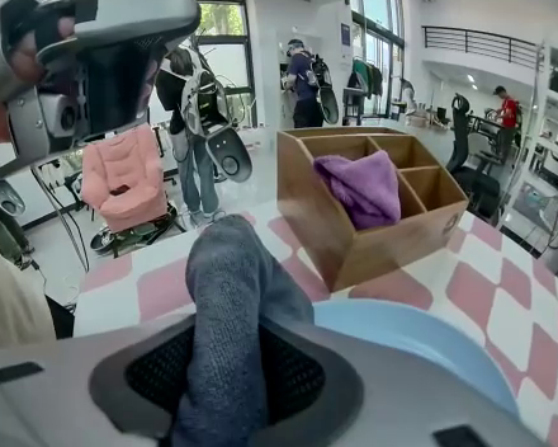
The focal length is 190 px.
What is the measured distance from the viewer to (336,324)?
0.437 ft

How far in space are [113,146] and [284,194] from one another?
1770 mm

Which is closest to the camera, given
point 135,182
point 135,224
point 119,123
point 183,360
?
point 183,360

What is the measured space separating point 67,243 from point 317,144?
99.87 inches

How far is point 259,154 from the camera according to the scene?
2.98 m

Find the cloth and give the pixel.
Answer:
(227, 309)

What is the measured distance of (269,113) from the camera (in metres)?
2.79

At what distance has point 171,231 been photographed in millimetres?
1463

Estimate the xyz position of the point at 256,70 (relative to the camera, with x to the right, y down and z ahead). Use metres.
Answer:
(-0.234, -2.427, 2.558)

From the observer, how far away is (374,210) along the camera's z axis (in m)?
0.15

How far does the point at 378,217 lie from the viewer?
0.16 meters

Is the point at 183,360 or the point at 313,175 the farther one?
the point at 313,175

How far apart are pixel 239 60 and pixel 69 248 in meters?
3.55

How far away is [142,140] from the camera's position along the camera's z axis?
127.1 cm

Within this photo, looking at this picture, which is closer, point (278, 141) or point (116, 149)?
point (278, 141)

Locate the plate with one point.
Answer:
(425, 338)

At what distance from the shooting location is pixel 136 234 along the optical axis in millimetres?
1284

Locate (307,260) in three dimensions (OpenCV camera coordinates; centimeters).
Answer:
(3.3, 4.2, 21.7)

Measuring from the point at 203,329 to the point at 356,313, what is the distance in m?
0.11
